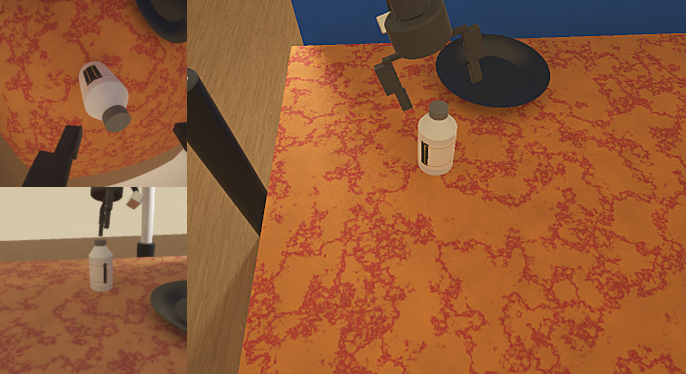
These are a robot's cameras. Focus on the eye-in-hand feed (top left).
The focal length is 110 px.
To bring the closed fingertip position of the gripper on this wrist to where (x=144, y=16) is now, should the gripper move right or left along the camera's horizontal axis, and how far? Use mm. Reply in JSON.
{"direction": "right", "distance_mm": 50}

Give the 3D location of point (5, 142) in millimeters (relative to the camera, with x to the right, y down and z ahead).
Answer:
(-1197, 644, 1091)

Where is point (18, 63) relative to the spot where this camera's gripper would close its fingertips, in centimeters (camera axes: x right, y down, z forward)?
(-17.8, -9.0, 7.8)

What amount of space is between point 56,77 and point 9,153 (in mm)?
1838

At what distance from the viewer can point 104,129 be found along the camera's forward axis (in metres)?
0.32

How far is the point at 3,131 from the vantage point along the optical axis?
0.814ft

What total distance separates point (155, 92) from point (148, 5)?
0.23 meters

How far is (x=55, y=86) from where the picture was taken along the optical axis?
8.60 inches

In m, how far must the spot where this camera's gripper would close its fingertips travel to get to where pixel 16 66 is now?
0.22

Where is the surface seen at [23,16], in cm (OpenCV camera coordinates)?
(-12.4, -12.9, 13.6)

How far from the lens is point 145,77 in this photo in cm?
25.0

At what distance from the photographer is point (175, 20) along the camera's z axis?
0.574ft

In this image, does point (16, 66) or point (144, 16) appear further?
point (16, 66)

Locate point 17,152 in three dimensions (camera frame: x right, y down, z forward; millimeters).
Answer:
(-279, 204, 304)

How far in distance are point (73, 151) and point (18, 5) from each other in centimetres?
22.9

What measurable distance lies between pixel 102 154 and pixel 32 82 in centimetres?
36.1

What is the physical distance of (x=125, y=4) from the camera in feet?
0.51

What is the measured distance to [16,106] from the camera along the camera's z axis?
0.723 ft

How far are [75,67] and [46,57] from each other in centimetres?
5.8

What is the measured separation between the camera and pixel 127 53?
0.689 ft

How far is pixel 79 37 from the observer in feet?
0.59

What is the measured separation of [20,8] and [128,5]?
0.632 feet
